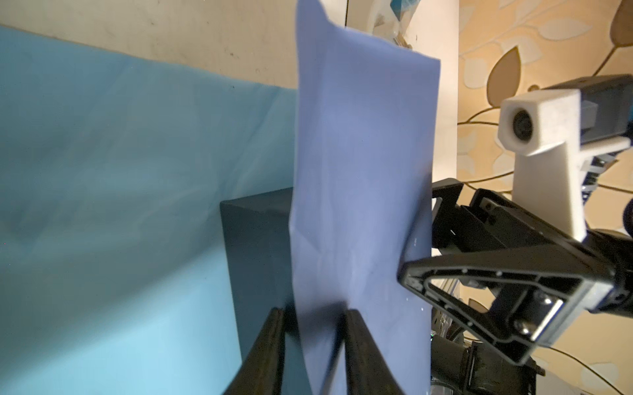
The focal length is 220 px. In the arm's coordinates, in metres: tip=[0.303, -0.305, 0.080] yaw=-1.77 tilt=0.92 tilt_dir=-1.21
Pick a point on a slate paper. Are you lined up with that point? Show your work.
Slate paper: pixel (368, 84)
Spot straight below the gripper: (315, 321)
Error right in the image ≈ 0.007 m
Error up in the image ≈ 0.090 m
Image right, in the arm's axes = (cos(yaw), sin(yaw)) = (cos(-1.77), sin(-1.77)) = (-0.198, -0.980)
Image up, in the arm's axes = (-sin(yaw), cos(yaw)) = (0.980, -0.198)
Move = error right × image right + error up × image up = 0.007 × (-0.198, -0.980) + 0.090 × (0.980, -0.198) = (0.087, -0.025) m
Target = tip + move = (0.303, -0.305) + (0.087, -0.025) = (0.390, -0.330) m
Distance to move = √(0.087² + (-0.025)²) = 0.091 m
Lined up (within 0.02 m)? 0.091 ≥ 0.02, so no
